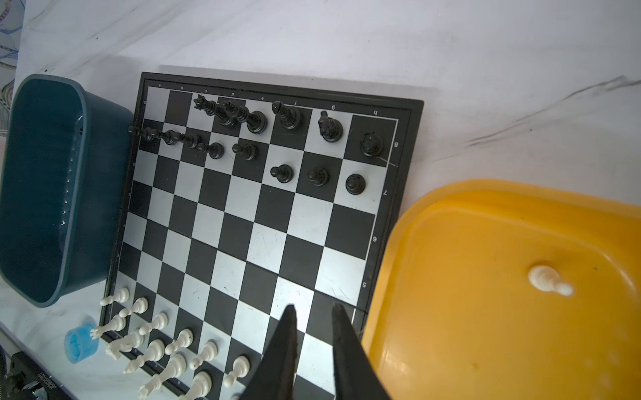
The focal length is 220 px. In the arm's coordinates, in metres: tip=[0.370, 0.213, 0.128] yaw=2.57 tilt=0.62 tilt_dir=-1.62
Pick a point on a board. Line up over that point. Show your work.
Board: pixel (232, 243)
Going straight down, the gripper lands at: (348, 261)
Offset right in the image: about -0.115 m
Offset up in the image: about 0.008 m
Image right, in the arm's axes = (cos(yaw), sin(yaw)) = (cos(2.57), sin(2.57)) = (-0.841, 0.541)
Image up, in the arm's axes = (-sin(yaw), cos(yaw)) = (-0.541, -0.841)
Move = offset right * image right + offset up * image up = -0.115 * (-0.841, 0.541) + 0.008 * (-0.541, -0.841) = (0.092, -0.069) m
Target = tip + move = (0.370, 0.213) + (0.092, -0.069) = (0.462, 0.144) m
Length of the move = sqrt(0.092^2 + (-0.069)^2) = 0.115 m
Lined up before the move (within 0.02 m)? 0.115 >= 0.02, so no
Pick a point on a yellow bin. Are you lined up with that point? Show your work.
Yellow bin: pixel (468, 334)
Going straight down, the gripper lands at: (348, 261)
Offset right in the image: about 0.087 m
Offset up in the image: about -0.048 m
Image right, in the arm's axes = (cos(yaw), sin(yaw)) = (cos(2.57), sin(2.57)) = (-0.841, 0.541)
Image up, in the arm's axes = (-sin(yaw), cos(yaw)) = (-0.541, -0.841)
Move = offset right * image right + offset up * image up = 0.087 * (-0.841, 0.541) + (-0.048) * (-0.541, -0.841) = (-0.047, 0.087) m
Target = tip + move = (0.370, 0.213) + (-0.047, 0.087) = (0.323, 0.300) m
Length of the move = sqrt((-0.047)^2 + 0.087^2) = 0.099 m
Lined up (within 0.02 m)? 0.099 >= 0.02, so no
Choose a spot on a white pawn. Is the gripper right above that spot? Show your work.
White pawn: pixel (154, 353)
Going straight down, the gripper lands at: (348, 261)
Offset right in the image: about -0.209 m
Offset up in the image: about -0.104 m
Image right, in the arm's axes = (cos(yaw), sin(yaw)) = (cos(2.57), sin(2.57)) = (-0.841, 0.541)
Image up, in the arm's axes = (-sin(yaw), cos(yaw)) = (-0.541, -0.841)
Move = offset right * image right + offset up * image up = -0.209 * (-0.841, 0.541) + (-0.104) * (-0.541, -0.841) = (0.232, -0.026) m
Target = tip + move = (0.370, 0.213) + (0.232, -0.026) = (0.602, 0.187) m
Length of the move = sqrt(0.232^2 + (-0.026)^2) = 0.233 m
Lined up (within 0.02 m)? 0.233 >= 0.02, so no
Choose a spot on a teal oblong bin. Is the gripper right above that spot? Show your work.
Teal oblong bin: pixel (67, 138)
Going straight down, the gripper lands at: (348, 261)
Offset right in the image: about -0.414 m
Offset up in the image: about 0.137 m
Image right, in the arm's axes = (cos(yaw), sin(yaw)) = (cos(2.57), sin(2.57)) = (-0.841, 0.541)
Image up, in the arm's axes = (-sin(yaw), cos(yaw)) = (-0.541, -0.841)
Move = offset right * image right + offset up * image up = -0.414 * (-0.841, 0.541) + 0.137 * (-0.541, -0.841) = (0.274, -0.339) m
Target = tip + move = (0.370, 0.213) + (0.274, -0.339) = (0.644, -0.126) m
Length of the move = sqrt(0.274^2 + (-0.339)^2) = 0.436 m
Lined up (within 0.02 m)? 0.436 >= 0.02, so no
